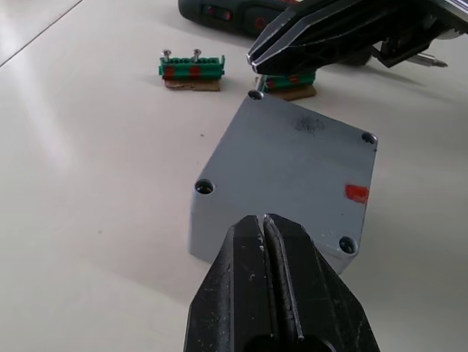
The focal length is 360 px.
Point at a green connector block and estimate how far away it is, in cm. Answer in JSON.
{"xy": [177, 69], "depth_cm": 25.9}
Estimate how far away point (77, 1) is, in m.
0.32
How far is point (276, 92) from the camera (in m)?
0.27
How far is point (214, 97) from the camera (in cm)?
26.6
